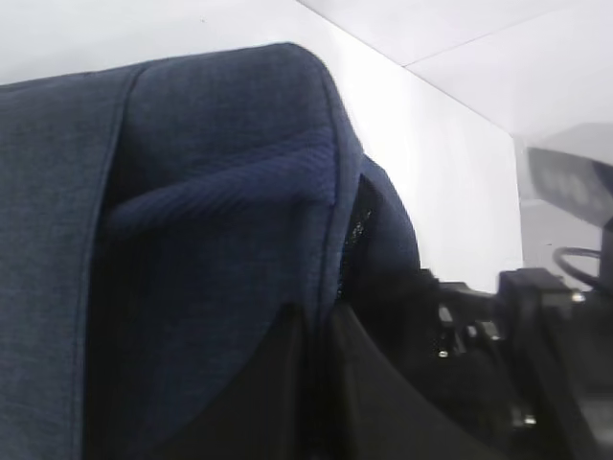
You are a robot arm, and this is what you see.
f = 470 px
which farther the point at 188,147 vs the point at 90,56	The point at 90,56
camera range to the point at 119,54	31.6 cm
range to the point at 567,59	57.7 cm
